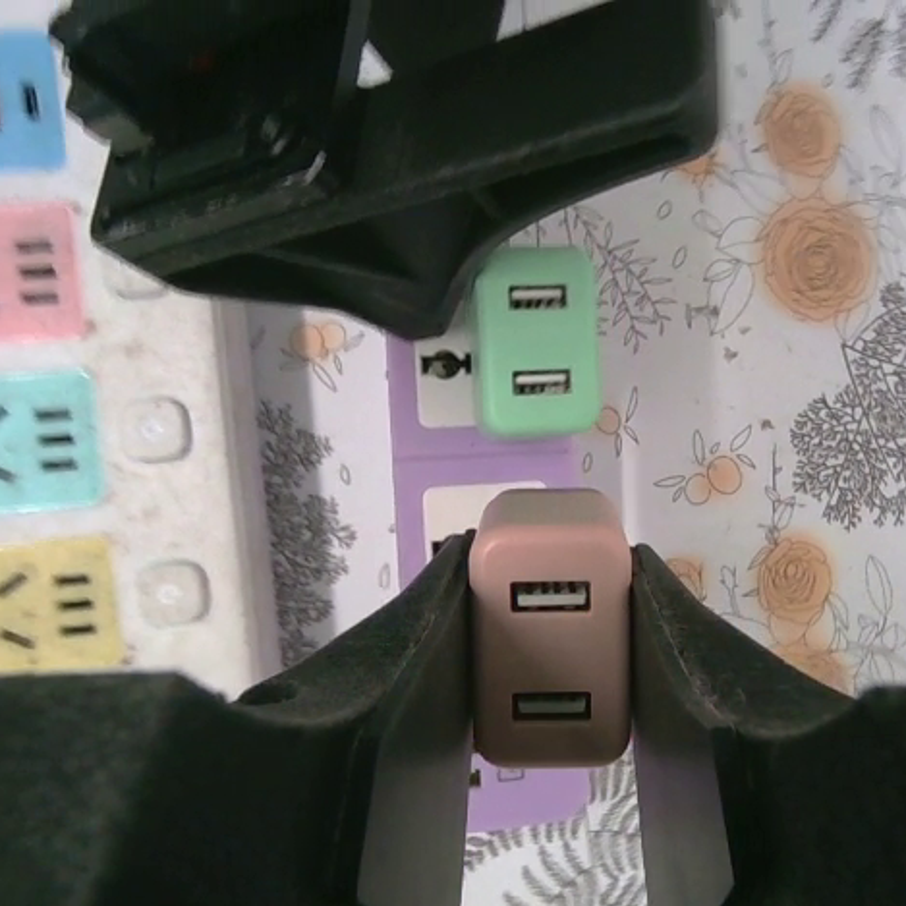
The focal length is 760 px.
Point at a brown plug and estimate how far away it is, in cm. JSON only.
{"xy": [551, 667], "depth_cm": 12.0}
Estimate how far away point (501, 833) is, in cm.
23.7
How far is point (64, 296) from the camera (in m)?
0.188
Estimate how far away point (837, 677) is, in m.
0.254
